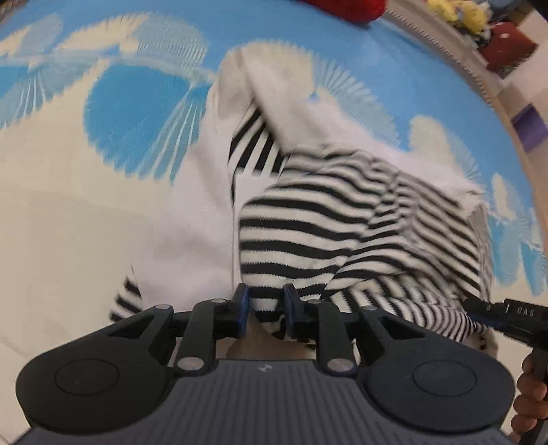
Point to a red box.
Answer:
(506, 45)

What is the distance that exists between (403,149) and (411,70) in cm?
34.9

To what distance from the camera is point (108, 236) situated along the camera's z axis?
166 millimetres

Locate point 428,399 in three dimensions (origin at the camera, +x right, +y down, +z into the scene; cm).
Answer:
(3.7, 3.9, 4.0)

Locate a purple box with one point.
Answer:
(530, 126)

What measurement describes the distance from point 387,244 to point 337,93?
226 millimetres

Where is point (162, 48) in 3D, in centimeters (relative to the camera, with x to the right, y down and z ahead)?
(-14.4, -24.3, 25.3)

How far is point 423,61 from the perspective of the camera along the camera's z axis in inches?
20.90

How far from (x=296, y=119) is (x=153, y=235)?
0.165m

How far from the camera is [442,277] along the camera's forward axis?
211 millimetres

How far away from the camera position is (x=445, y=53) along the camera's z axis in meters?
0.749

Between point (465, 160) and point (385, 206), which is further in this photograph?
point (465, 160)

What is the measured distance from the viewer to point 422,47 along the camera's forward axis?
61.2 centimetres

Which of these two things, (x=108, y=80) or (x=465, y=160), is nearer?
(x=108, y=80)

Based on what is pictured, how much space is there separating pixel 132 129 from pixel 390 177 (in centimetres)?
25.9

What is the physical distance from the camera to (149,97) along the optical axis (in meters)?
0.219

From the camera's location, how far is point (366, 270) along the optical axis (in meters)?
0.193

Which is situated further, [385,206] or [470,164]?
[470,164]

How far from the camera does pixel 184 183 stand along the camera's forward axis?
192 mm
